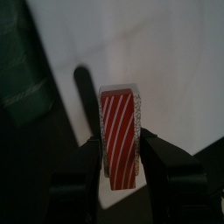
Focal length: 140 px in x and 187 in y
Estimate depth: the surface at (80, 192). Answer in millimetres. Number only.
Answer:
70
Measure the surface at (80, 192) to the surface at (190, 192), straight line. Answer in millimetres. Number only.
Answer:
56
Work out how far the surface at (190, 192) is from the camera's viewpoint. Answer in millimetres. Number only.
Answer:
70
